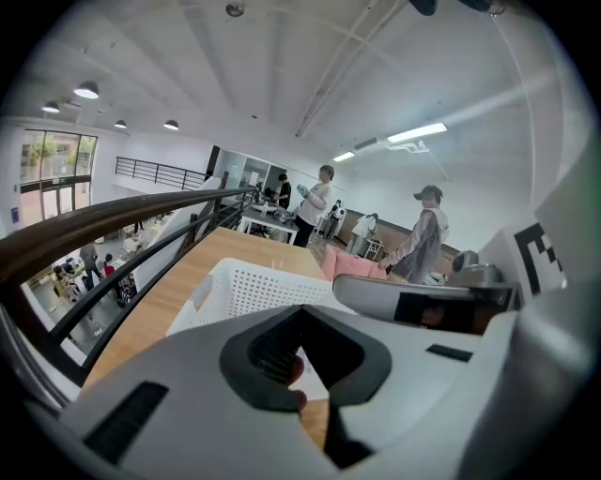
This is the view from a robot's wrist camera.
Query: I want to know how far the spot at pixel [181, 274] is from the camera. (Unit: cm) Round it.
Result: Approximately 45 cm
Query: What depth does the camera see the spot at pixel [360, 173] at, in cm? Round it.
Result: Approximately 518 cm
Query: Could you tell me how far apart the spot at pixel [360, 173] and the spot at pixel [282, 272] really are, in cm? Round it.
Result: Approximately 602 cm
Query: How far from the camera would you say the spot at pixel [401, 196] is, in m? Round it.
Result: Approximately 3.27 m
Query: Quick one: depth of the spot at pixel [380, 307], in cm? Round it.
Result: Approximately 9 cm
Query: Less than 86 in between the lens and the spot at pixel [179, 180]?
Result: No
